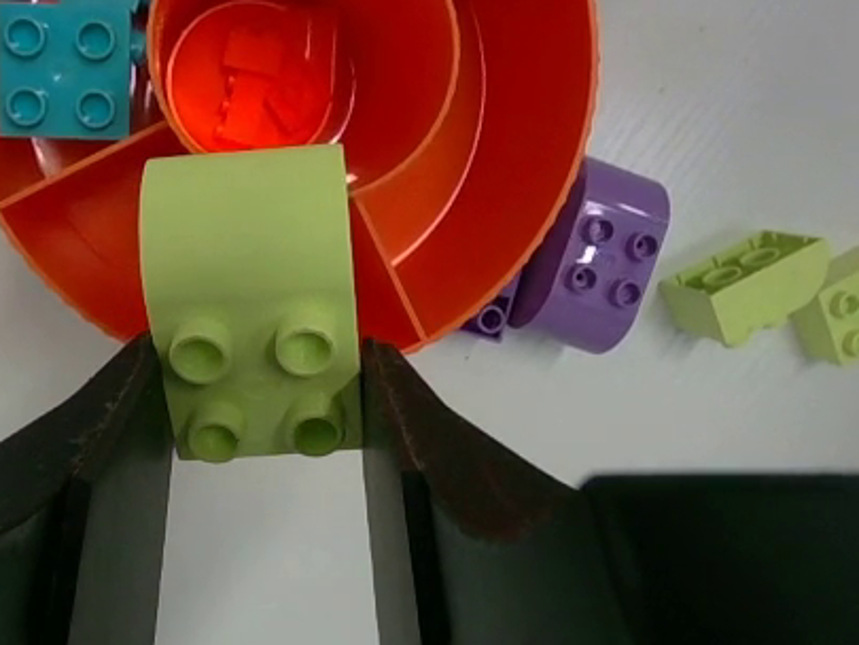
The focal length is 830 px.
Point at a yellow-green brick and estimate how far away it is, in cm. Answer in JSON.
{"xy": [251, 274], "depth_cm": 12.8}
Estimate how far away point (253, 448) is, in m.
0.14
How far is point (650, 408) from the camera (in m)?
0.32
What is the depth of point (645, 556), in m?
0.04
